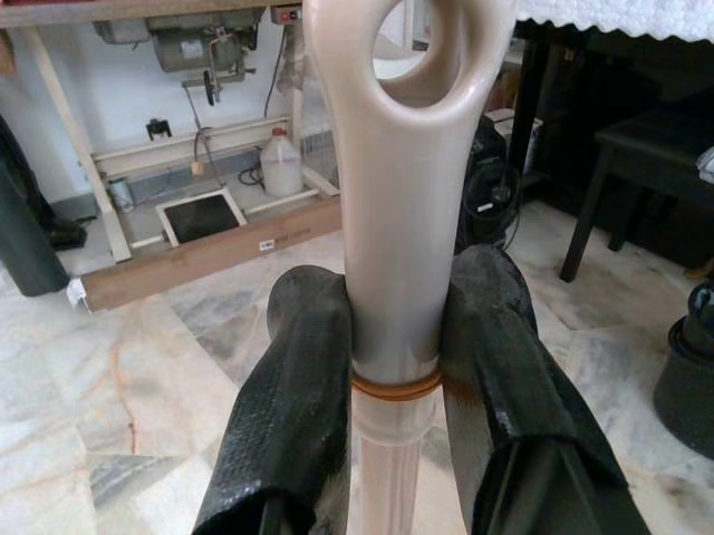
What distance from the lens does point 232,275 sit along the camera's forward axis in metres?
1.375

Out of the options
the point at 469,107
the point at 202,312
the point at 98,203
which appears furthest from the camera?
the point at 98,203

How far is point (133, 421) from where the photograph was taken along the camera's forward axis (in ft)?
3.230

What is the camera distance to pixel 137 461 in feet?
2.998

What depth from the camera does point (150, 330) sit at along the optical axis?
3.944 ft

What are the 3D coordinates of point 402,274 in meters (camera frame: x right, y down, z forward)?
(0.007, 0.001, 0.078)

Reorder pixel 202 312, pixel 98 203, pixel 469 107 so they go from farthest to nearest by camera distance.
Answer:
pixel 98 203 > pixel 202 312 > pixel 469 107

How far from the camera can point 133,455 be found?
0.924 m

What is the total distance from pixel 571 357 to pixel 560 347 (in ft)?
0.120

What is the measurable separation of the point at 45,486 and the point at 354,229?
1098 millimetres

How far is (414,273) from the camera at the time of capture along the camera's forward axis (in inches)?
3.09

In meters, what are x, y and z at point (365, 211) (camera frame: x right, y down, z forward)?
(0.001, -0.009, 0.074)

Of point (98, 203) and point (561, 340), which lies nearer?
point (561, 340)

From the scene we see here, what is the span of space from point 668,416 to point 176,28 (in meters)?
1.524

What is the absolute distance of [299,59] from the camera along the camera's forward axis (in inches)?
59.39

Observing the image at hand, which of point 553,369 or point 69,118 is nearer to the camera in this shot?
point 553,369

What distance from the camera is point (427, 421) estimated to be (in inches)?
4.55

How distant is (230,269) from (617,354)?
42.68 inches

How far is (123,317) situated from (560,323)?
1.173 m

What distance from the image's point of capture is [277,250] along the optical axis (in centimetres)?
146.1

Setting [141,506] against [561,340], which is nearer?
[141,506]

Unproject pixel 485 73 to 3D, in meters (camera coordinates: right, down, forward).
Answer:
(0.021, -0.033, 0.077)

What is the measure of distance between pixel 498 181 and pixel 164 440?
3.335 feet
